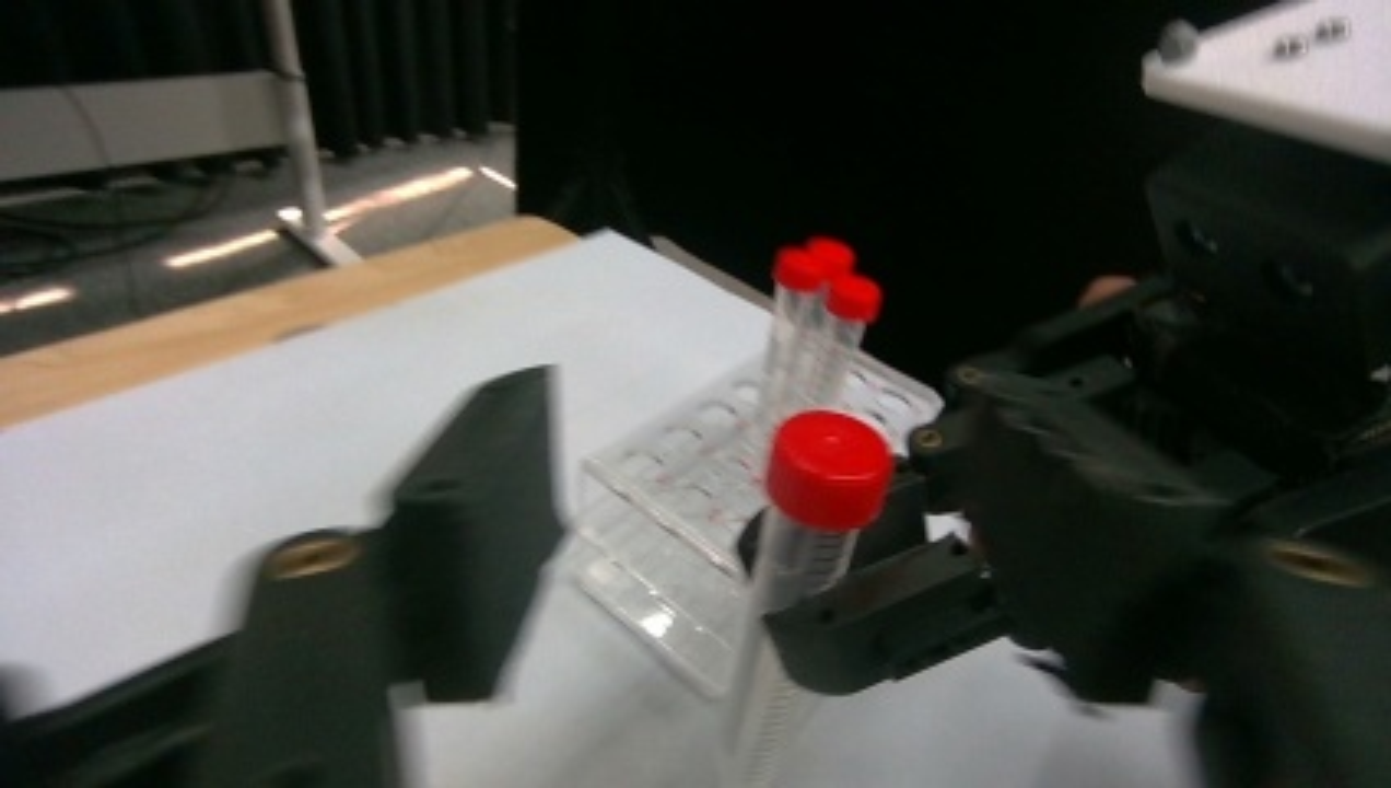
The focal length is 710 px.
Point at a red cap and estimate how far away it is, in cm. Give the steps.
Position in the image: (831, 464)
Edge pixels: (771, 456), (885, 485)
Apparent size = √((885 - 771)² + (485 - 456)²) = 118 px
Physical size ≈ 1.9 cm
Depth = focal length · physical size / apparent size = 710 · 1.9 / 118 = 11.4 cm
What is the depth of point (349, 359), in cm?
41.0
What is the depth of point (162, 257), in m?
1.582
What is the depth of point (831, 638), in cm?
12.3
